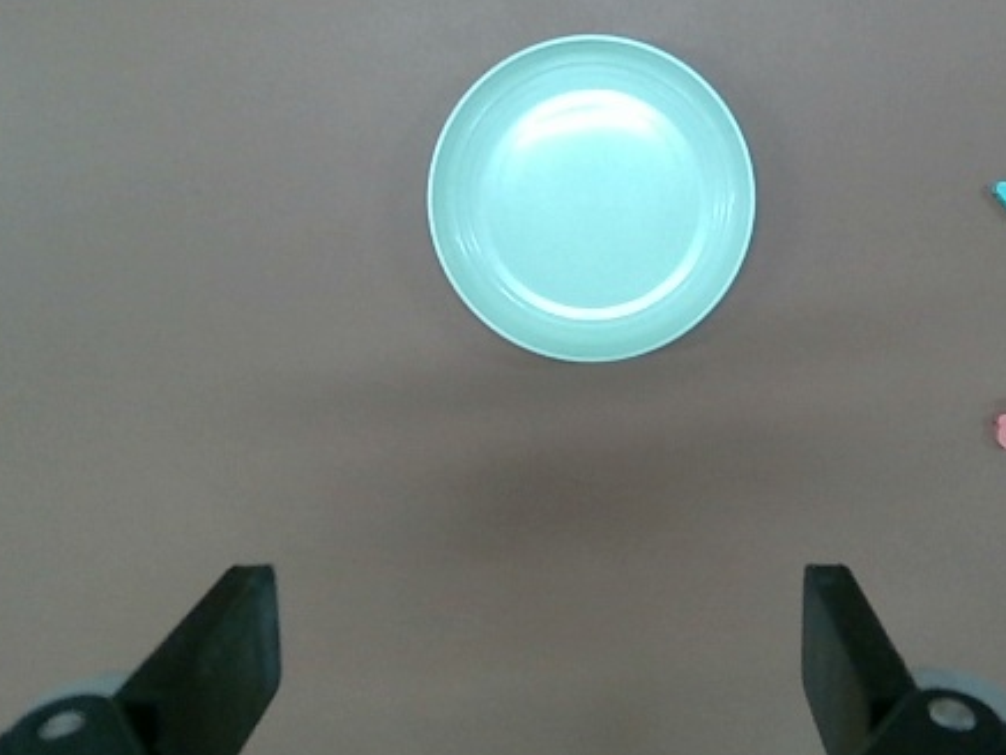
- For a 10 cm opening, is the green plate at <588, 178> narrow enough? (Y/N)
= N
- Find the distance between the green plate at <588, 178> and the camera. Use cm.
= 55.7
